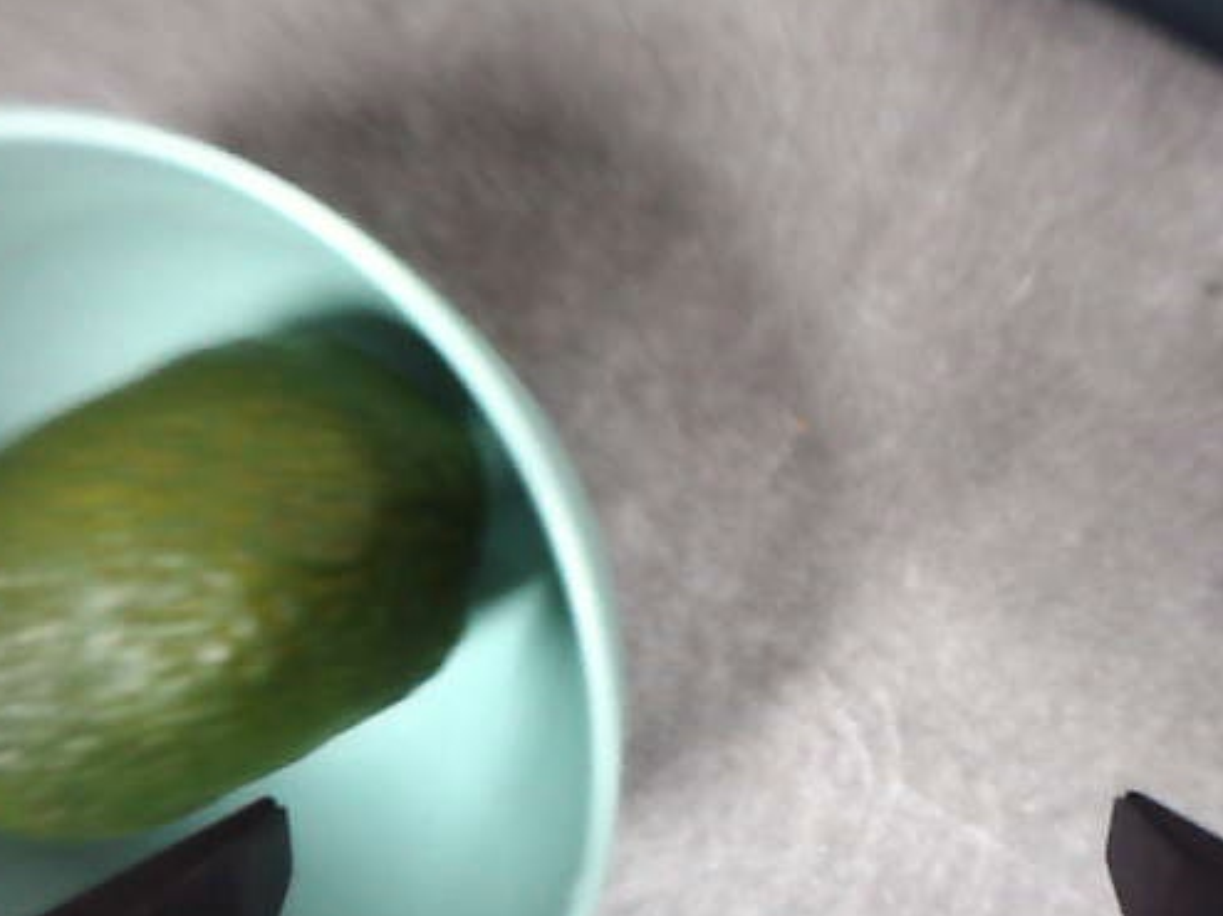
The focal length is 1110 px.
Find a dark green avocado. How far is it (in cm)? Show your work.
Location: (184, 615)
Endpoints: (93, 399), (278, 769)
Size in the image = sqrt((278 - 93)^2 + (769 - 399)^2) = 414 px
Physical size: about 4.8 cm
Distance from the camera = focal length * physical size / size in the image = 1110 * 4.8 / 414 = 12.9 cm
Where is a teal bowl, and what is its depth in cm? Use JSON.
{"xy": [585, 644], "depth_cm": 11.2}
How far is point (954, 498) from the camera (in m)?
0.158
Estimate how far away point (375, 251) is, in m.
0.107
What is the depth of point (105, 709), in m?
0.123
